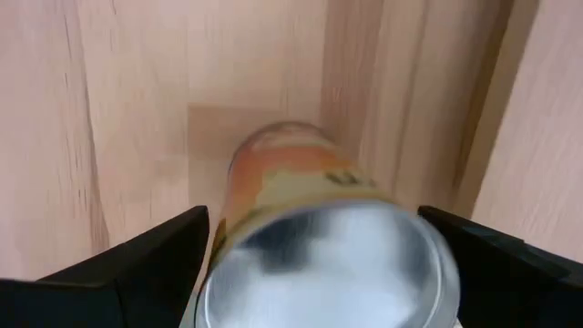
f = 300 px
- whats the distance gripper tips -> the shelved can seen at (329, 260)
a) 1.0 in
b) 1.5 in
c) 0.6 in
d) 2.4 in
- b) 1.5 in
